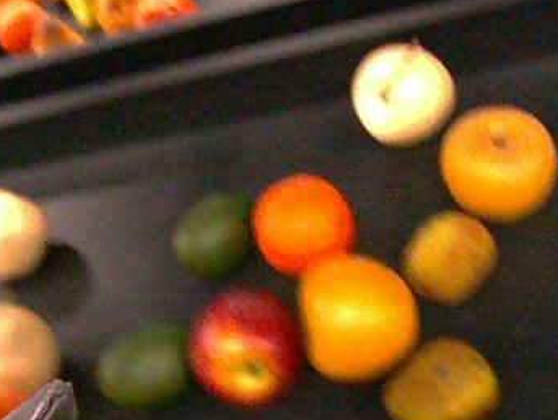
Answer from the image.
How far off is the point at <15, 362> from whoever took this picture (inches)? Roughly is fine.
That's 18 in.
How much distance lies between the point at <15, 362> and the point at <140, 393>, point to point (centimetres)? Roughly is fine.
approx 10 cm
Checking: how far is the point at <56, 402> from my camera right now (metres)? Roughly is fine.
Estimated at 0.09 m.
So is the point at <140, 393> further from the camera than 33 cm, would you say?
yes
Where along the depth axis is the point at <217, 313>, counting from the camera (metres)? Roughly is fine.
Around 0.43 m.
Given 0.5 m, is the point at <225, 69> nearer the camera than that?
no
